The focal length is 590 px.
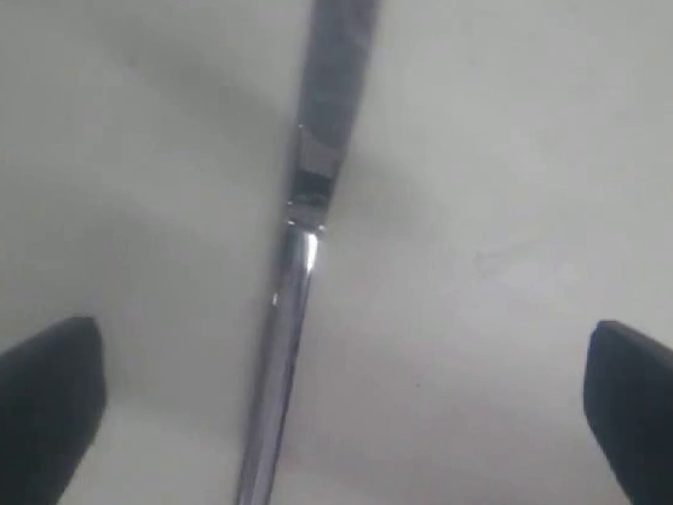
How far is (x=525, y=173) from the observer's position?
190mm

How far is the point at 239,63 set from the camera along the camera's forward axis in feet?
0.559

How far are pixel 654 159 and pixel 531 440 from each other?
10.8cm

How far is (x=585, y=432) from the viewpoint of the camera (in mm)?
223

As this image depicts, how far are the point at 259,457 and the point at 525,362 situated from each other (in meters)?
0.096

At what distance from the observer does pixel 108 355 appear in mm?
117

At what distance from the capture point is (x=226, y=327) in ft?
0.625

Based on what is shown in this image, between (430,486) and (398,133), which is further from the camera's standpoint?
(430,486)

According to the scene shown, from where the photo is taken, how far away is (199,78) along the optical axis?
0.170 metres

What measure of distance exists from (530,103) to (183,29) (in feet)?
0.352

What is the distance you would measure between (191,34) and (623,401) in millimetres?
140

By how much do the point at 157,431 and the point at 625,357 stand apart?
148 millimetres

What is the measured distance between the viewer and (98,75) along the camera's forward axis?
0.546 feet

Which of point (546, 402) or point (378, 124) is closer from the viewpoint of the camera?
point (378, 124)

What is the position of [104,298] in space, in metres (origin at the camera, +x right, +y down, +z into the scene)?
(-0.069, 0.014, 0.183)

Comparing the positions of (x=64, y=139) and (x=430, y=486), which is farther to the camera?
(x=430, y=486)

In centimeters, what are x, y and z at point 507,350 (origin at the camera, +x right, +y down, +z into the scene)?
(5.9, 3.4, 20.7)

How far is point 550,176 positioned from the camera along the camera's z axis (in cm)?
19.2

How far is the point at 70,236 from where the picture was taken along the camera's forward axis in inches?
6.97

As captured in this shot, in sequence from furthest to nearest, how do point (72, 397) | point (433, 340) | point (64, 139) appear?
point (433, 340) > point (64, 139) > point (72, 397)

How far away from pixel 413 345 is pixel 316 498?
0.209 feet

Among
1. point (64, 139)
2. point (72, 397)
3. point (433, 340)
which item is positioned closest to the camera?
point (72, 397)

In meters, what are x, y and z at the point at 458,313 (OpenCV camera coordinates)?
(0.041, 0.020, 0.201)
